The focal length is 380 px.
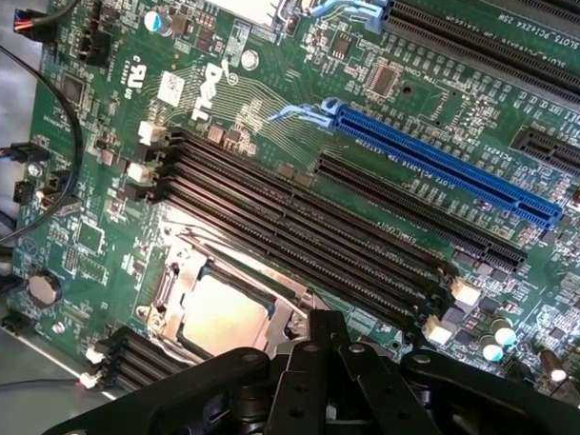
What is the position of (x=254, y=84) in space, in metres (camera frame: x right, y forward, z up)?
(-0.015, 0.165, 0.058)

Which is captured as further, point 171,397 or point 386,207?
point 386,207

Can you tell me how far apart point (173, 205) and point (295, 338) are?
0.294 feet

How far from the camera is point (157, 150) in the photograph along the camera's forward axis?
17.1cm

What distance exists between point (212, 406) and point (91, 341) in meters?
0.181

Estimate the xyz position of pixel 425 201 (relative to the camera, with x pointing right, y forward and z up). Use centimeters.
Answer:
(5.6, 15.6, 0.7)

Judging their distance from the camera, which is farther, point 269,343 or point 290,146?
point 269,343

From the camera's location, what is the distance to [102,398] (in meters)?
0.230

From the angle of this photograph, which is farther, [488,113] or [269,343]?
[269,343]

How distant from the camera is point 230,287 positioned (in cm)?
18.5

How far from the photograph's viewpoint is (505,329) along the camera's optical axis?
0.151 meters

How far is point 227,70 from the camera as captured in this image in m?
0.167

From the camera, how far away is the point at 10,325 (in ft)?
0.782

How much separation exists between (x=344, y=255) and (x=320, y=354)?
0.219ft

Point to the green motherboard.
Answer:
(276, 118)

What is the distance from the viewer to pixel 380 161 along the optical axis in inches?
6.20

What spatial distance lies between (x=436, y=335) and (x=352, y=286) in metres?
0.042

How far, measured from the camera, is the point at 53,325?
9.52 inches

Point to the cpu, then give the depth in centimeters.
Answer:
(223, 313), 19.0 centimeters
